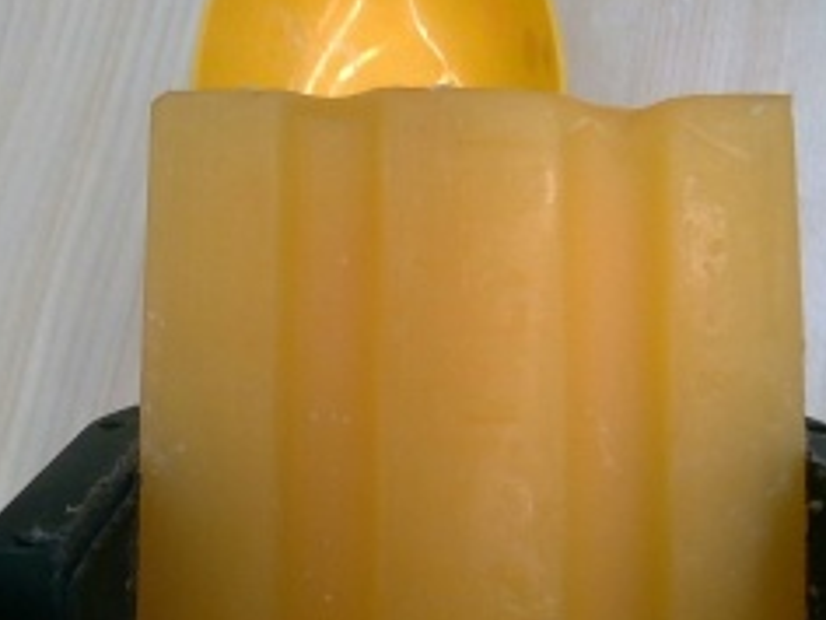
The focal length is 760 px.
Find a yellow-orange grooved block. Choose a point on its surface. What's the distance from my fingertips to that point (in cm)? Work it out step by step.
Where the fingertips would meet: at (450, 450), depth ≈ 11.4 cm
Yellow-orange grooved block: at (470, 579), depth ≈ 7.3 cm
Forward = object depth − fingertip depth = 7.3 − 11.4 = -4.1 cm
Right of the fingertips ≈ -0.1 cm
Down from the fingertips ≈ 1.0 cm
Total distance = √(forward² + right² + down²) = √((-4.1)² + (-0.1)² + 1.0²) = 4.2 cm
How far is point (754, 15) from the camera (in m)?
0.205
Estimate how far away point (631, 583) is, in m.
0.076
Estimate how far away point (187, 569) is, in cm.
7.7
